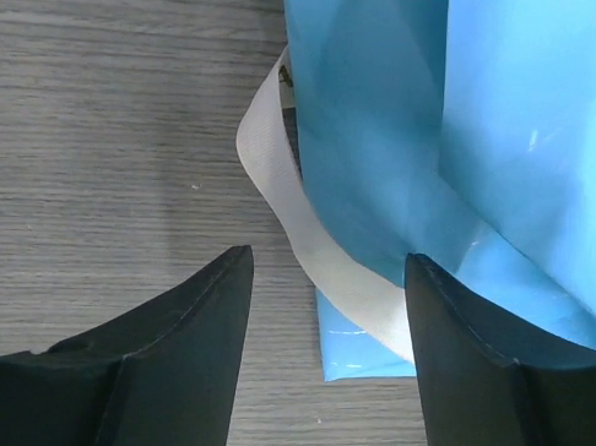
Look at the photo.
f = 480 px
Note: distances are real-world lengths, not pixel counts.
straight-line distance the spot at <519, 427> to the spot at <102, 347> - 6.1 cm
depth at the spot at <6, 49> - 14.7 cm
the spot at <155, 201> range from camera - 16.6 cm
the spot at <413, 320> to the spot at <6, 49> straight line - 14.4 cm
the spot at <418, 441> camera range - 21.0 cm
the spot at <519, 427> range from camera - 5.9 cm
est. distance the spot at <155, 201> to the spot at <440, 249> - 9.5 cm
